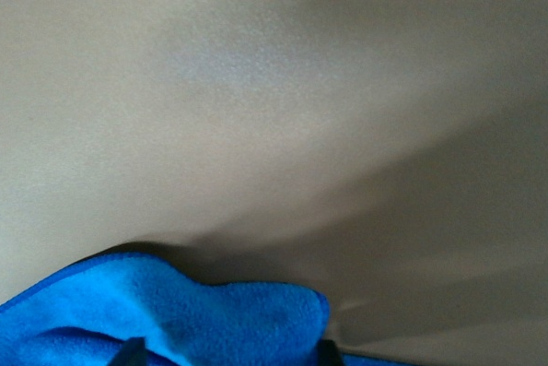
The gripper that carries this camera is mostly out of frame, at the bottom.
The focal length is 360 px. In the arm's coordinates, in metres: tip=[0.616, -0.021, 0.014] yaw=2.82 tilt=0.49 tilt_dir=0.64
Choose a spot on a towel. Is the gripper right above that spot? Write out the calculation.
Towel: at (231, 346)
Going straight down, the gripper lands at: (233, 352)
Offset right in the picture ≈ 0.004 m
Offset up in the picture ≈ 0.017 m
Picture right, in the arm's axes = (cos(yaw), sin(yaw)) = (cos(2.82), sin(2.82)) = (-0.949, 0.316)
Picture up, in the arm's axes = (-sin(yaw), cos(yaw)) = (-0.316, -0.949)
Move = offset right × picture right + offset up × picture up = 0.004 × (-0.949, 0.316) + 0.017 × (-0.316, -0.949) = (-0.009, -0.015) m
Goal = tip + move = (0.616, -0.021) + (-0.009, -0.015) = (0.607, -0.036) m
Distance to move = √((-0.009)² + (-0.015)²) = 0.017 m
Lined up (within 0.02 m)? 0.017 < 0.02, so yes
